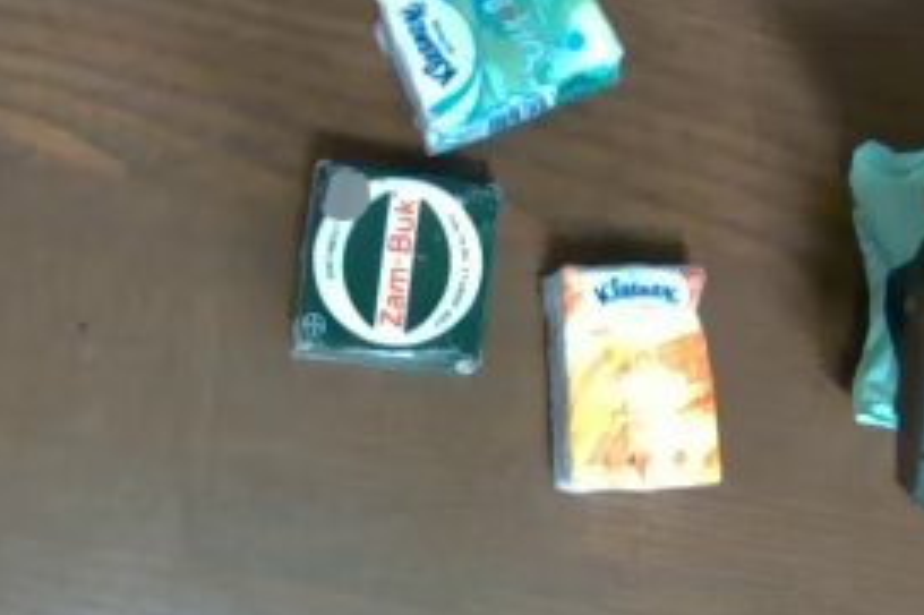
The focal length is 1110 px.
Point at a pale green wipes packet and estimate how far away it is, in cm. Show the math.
Pixel: (494, 35)
Edge pixels: (399, 75), (596, 1)
Apparent size = √((596 − 399)² + (75 − 1)²) = 210 px
Real size ≈ 7.0 cm
Distance from the camera = focal length × real size / apparent size = 1110 × 7.0 / 210 = 37.0 cm
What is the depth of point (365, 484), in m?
0.379
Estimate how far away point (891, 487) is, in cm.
39.6
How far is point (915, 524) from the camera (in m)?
0.396
